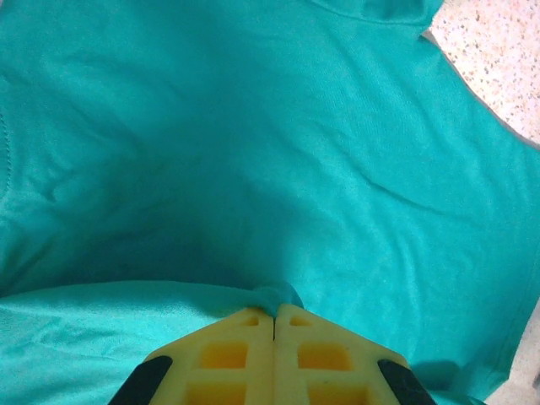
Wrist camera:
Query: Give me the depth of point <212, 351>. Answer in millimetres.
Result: 70 mm.
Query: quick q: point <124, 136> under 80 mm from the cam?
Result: No.
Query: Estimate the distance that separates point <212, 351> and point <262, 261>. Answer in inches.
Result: 5.8 in.
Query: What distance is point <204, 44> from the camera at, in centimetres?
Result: 16.5 cm.
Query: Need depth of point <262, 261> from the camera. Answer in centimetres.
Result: 21.7 cm.
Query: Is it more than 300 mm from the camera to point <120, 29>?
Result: No.
